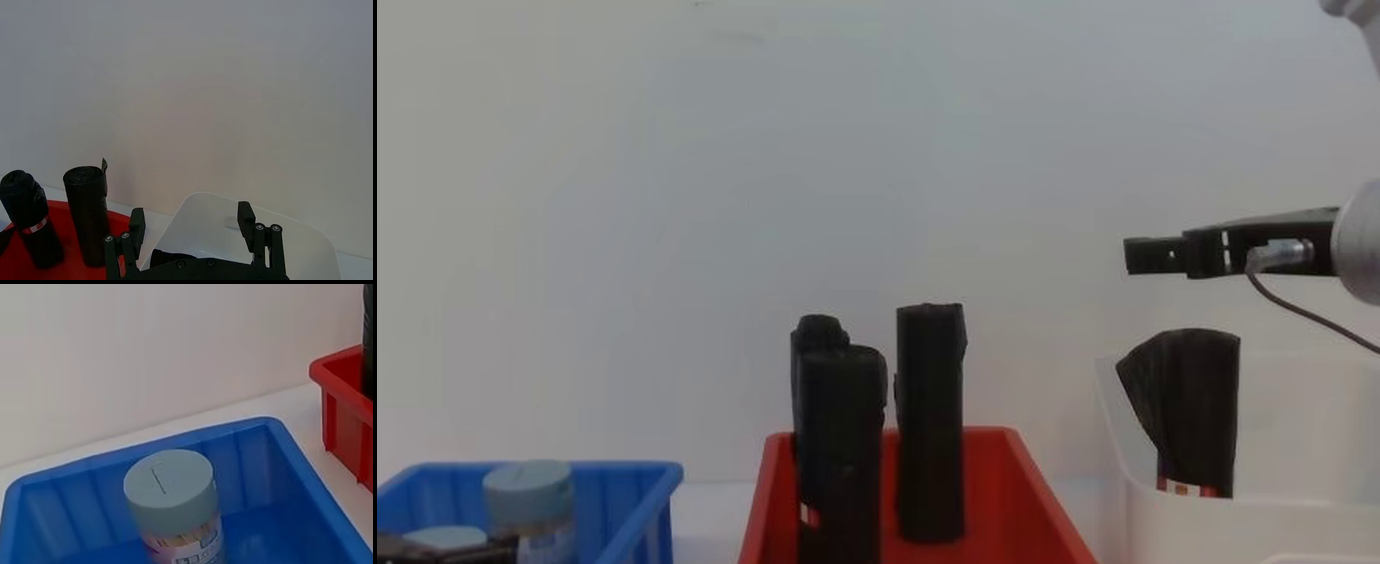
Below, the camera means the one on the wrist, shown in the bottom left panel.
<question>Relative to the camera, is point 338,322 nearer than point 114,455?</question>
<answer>nope</answer>
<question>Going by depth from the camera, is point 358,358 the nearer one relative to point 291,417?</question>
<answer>yep</answer>
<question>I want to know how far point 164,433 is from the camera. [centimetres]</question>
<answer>43.0 centimetres</answer>
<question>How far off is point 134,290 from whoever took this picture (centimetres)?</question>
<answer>38.7 centimetres</answer>
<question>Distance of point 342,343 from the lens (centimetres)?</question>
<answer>46.0 centimetres</answer>
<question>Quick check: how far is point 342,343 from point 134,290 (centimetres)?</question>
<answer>20.4 centimetres</answer>
